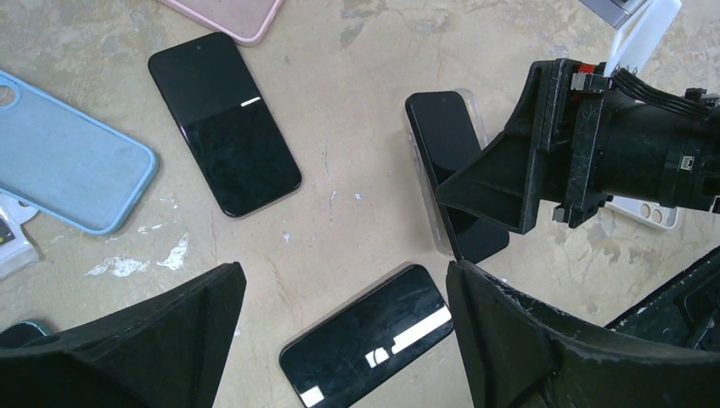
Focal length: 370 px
**Teleop here, how wide is the black phone at column 199, row 70 so I can set the jaws? Report lengths in inches. Digits only.**
2.7

**How long is it, the black phone at column 199, row 70? Report lengths in inches. Digits only.**
5.8

**What distance is the light blue case at column 78, row 169 from the camera at? Report lengths in inches. Digits only.**
10.7

